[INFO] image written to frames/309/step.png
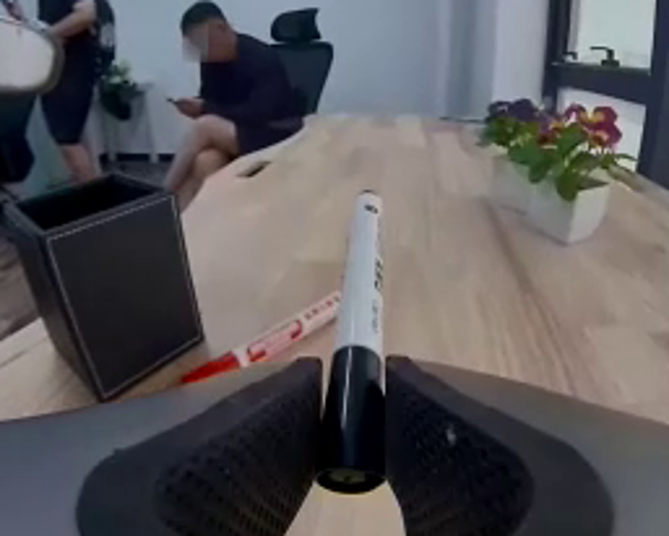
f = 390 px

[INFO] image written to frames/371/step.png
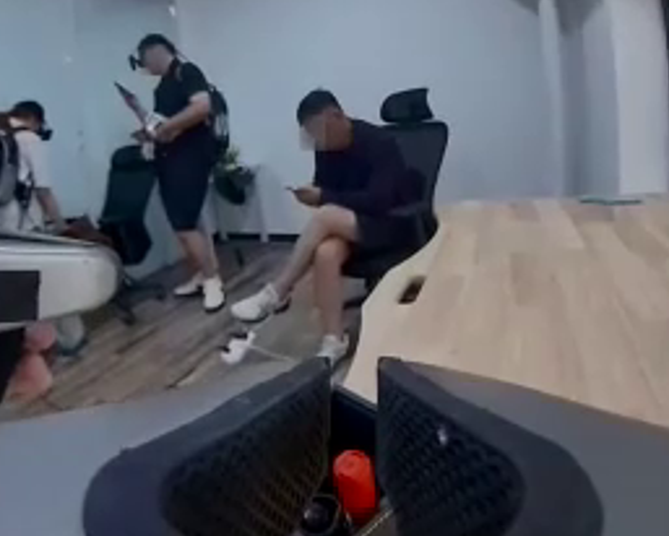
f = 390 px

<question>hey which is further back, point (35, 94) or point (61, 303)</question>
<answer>point (35, 94)</answer>
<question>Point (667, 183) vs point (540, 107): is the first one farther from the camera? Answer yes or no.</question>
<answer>no</answer>
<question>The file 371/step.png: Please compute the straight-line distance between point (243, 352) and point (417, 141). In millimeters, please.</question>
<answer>1339 millimetres</answer>
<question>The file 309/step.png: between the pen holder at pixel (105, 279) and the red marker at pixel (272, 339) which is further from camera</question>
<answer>the red marker</answer>
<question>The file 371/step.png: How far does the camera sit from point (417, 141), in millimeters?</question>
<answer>1814 millimetres</answer>
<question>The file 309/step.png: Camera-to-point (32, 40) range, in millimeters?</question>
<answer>107 millimetres</answer>
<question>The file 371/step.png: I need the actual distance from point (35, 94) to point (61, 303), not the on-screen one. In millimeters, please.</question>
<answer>2876 millimetres</answer>
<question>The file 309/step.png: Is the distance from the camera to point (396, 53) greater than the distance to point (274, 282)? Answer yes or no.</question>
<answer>yes</answer>
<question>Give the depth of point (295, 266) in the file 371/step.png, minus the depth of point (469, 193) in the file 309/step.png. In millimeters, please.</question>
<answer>1126 millimetres</answer>
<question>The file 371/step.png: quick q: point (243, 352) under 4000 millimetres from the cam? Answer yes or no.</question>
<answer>yes</answer>
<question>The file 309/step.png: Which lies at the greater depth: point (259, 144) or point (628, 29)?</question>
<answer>point (259, 144)</answer>
